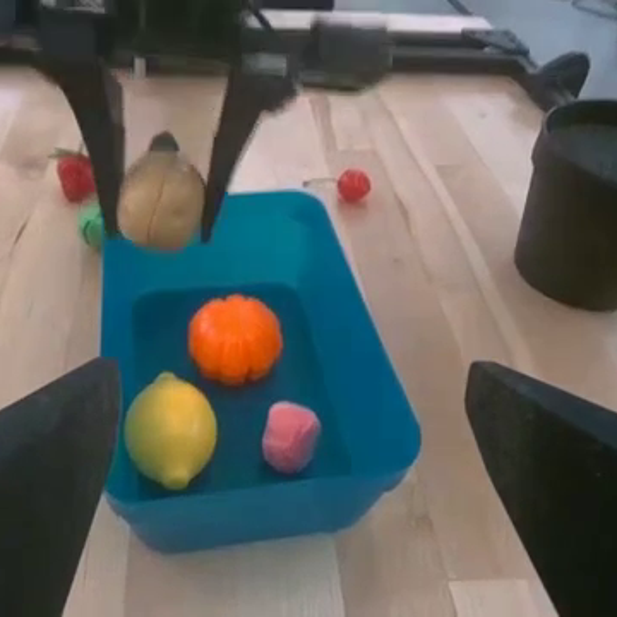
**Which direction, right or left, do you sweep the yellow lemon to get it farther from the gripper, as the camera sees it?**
left

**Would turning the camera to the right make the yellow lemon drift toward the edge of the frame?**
yes

